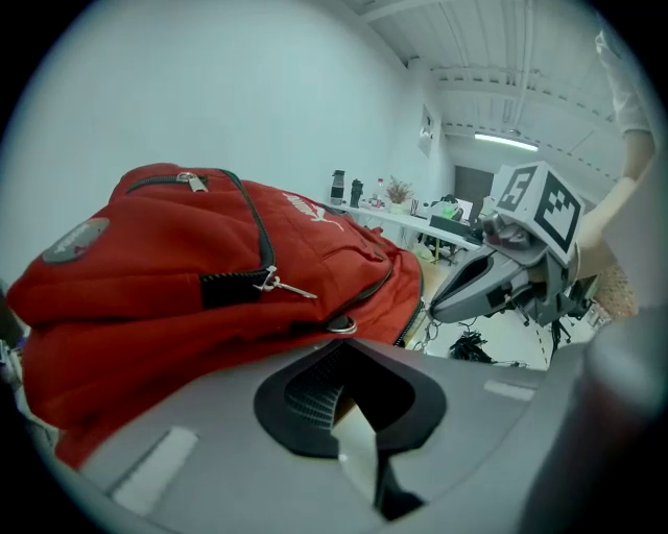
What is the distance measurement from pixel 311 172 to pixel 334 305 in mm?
1119

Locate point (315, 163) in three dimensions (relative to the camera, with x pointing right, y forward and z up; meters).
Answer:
(-0.150, 0.976, 0.715)

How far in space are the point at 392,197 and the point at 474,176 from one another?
15.219ft

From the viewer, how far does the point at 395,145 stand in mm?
1475

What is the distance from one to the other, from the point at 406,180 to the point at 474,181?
3.933 m

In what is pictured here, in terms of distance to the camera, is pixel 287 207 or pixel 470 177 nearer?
pixel 287 207

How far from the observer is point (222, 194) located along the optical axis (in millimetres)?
116

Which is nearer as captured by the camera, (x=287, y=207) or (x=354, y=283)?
(x=354, y=283)

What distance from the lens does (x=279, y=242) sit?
0.126 metres

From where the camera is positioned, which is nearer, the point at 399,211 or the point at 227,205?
the point at 227,205

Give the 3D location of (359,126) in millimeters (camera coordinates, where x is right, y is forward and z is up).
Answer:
(187, 1063, 1174)

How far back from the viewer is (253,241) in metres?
0.098

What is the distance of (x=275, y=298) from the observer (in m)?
0.090

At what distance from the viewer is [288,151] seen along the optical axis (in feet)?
2.693

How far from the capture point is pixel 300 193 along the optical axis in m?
1.000

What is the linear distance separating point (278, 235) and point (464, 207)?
3.465 meters

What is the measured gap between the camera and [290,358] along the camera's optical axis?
79mm
